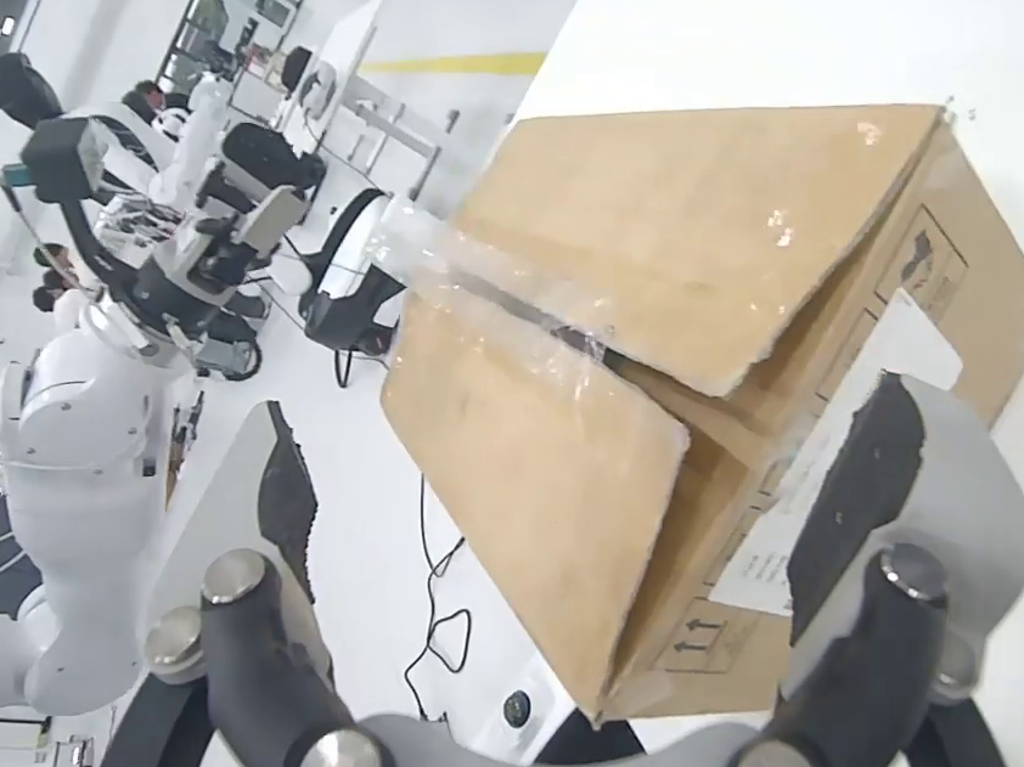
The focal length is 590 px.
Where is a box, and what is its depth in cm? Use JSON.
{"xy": [765, 259], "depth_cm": 20.2}
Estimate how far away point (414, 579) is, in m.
1.792
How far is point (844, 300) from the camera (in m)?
0.180
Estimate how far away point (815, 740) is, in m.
0.062
